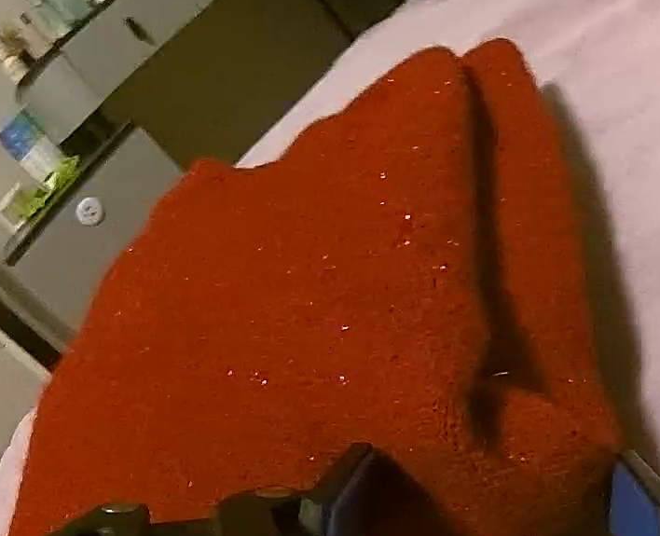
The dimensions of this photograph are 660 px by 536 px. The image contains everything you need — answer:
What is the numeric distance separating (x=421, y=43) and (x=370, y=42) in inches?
4.83

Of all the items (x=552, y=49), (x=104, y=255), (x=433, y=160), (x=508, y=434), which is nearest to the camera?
(x=508, y=434)

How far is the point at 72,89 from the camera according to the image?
4.596ft

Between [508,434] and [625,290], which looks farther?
[625,290]

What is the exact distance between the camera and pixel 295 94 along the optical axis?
201.9 cm

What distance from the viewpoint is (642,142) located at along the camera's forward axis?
26.6 centimetres

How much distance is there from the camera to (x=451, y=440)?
0.145 meters

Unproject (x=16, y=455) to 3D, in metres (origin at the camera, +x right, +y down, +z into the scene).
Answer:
(-0.274, 0.151, 0.537)

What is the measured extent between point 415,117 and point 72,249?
1.284 metres

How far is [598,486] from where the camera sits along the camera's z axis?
135 mm

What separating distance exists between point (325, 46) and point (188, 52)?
0.440 m

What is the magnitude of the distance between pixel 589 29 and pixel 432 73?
0.136m

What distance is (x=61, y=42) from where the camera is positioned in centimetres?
137.0

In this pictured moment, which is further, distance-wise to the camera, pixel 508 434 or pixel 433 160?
pixel 433 160

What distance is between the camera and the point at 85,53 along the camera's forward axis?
4.532 ft

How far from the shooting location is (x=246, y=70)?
1.935 meters

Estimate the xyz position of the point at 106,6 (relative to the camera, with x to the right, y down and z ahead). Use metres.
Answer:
(-0.506, -0.556, 1.386)

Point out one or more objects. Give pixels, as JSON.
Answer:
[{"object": "garment", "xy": [329, 303]}]
